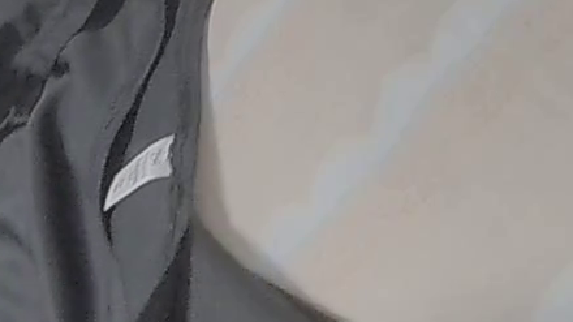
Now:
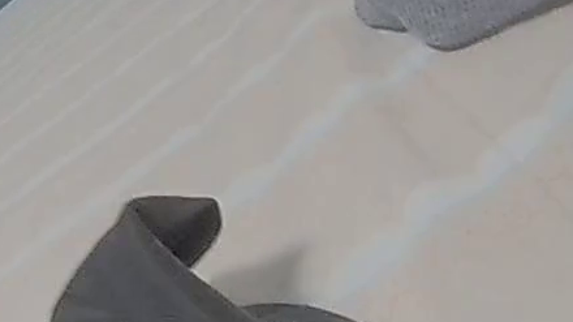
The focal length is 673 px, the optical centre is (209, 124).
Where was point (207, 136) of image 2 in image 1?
out of view
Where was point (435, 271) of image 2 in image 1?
out of view
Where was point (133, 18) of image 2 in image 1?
out of view
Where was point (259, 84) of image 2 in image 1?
out of view
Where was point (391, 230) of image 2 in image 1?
out of view
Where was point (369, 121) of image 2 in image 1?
out of view
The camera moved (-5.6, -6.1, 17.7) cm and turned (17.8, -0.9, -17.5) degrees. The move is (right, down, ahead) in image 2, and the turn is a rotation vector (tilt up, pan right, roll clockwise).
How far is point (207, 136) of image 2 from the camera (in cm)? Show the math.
Match in image 1: out of view, so can't triangulate
Depth by eye ≈ 32.4 cm
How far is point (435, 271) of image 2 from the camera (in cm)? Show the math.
Match in image 1: out of view, so can't triangulate
Depth by eye ≈ 18.3 cm
